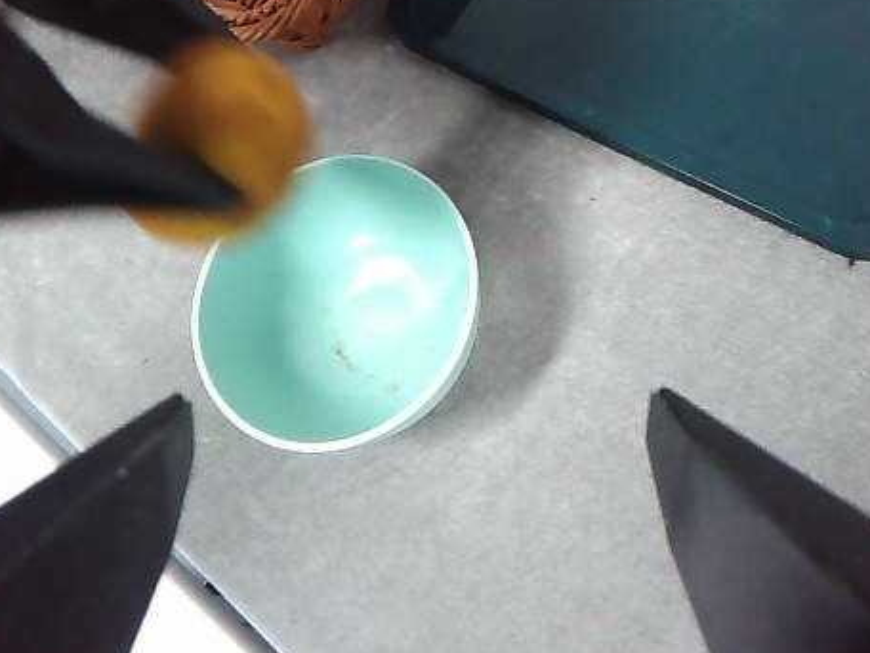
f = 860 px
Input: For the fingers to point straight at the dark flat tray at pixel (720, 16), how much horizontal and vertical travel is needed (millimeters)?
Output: 135 millimeters to the right, 14 millimeters up
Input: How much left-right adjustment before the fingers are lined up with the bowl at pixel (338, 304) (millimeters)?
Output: 38 millimeters to the left
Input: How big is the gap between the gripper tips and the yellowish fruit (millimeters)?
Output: 131 millimeters
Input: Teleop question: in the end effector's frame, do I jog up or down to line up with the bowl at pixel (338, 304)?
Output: down
